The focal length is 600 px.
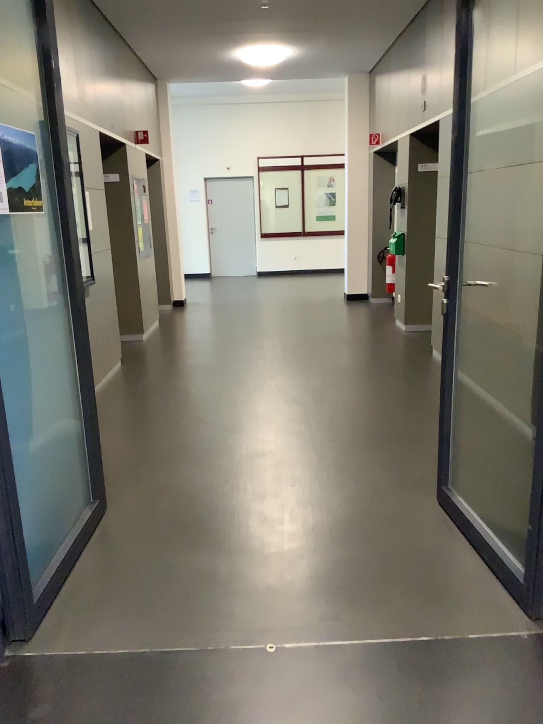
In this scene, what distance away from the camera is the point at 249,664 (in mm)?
1904

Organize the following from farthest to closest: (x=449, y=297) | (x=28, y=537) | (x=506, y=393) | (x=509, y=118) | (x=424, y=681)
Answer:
1. (x=506, y=393)
2. (x=509, y=118)
3. (x=449, y=297)
4. (x=28, y=537)
5. (x=424, y=681)

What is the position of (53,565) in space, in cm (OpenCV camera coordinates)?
(-84, 79, 232)

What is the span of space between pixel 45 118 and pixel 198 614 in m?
1.99

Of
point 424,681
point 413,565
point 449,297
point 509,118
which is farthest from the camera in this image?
point 509,118

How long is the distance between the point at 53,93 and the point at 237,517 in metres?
1.98

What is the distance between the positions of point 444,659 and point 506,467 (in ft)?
5.27

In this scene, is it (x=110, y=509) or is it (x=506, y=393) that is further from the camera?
(x=506, y=393)

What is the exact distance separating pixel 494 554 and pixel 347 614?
620mm

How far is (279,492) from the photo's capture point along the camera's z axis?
3.06 meters

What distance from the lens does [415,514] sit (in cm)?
279

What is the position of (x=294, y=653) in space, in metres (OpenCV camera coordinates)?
(0.07, 0.95, 1.95)

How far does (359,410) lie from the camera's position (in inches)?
166

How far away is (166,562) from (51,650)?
1.88 feet

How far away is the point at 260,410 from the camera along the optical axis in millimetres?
4289

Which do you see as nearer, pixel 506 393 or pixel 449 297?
pixel 449 297

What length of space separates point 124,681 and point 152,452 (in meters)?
1.83

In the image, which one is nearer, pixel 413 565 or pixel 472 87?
pixel 413 565

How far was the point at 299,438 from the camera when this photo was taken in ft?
12.3

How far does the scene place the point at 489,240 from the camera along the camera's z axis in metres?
4.05

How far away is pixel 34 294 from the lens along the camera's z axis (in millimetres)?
3131

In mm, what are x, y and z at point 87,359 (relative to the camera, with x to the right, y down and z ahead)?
(-849, -3, 2768)

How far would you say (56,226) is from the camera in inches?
99.0
